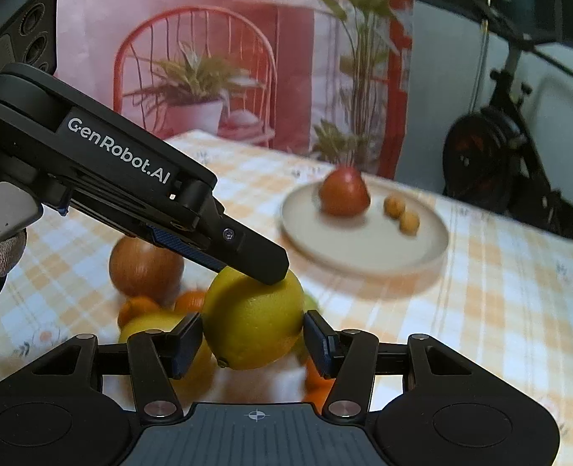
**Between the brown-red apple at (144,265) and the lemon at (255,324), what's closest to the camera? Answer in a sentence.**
Comparing the brown-red apple at (144,265) and the lemon at (255,324), the smaller distance from the camera belongs to the lemon.

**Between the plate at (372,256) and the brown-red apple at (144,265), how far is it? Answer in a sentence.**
The distance separating the brown-red apple at (144,265) and the plate at (372,256) is roughly 8.8 inches.

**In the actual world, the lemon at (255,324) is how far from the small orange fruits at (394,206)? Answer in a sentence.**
The estimated distance from the small orange fruits at (394,206) to the lemon at (255,324) is 11.8 inches.

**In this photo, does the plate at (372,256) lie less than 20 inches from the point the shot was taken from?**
Yes.

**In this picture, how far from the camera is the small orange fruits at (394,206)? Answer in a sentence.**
Seen from the camera, the small orange fruits at (394,206) lies at a depth of 14.9 inches.

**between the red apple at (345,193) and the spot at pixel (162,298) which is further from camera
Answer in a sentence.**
As for the red apple at (345,193) and the spot at pixel (162,298), the farther away is the red apple at (345,193).

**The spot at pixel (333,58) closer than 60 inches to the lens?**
Yes.

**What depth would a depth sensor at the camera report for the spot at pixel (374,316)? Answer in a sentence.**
Relative to the camera, the spot at pixel (374,316) sits at a depth of 10.2 inches.

